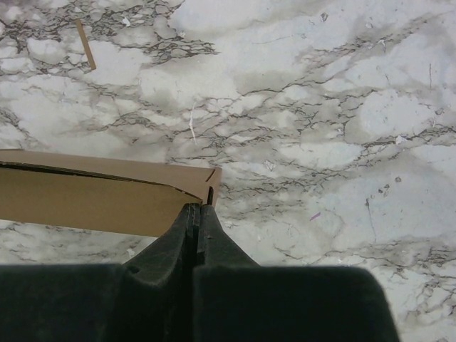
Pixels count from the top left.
From the fingertips, how far forward (along the gripper axis) is the small stick near column 78, row 24? A rough figure will do. Tell me briefly.
Something like 22 centimeters.
What is the depth value of the paper box near column 97, row 194? A rough figure will do. Tell me briefly.
Estimated at 16 centimeters.
Is the small stick near column 78, row 24 sitting left or right of the fingertips? Tell me briefly.
Left, no doubt.
Tell me whether the paper box near column 97, row 194 is left or right of the end effector. Answer in a sentence.
I'd say left.
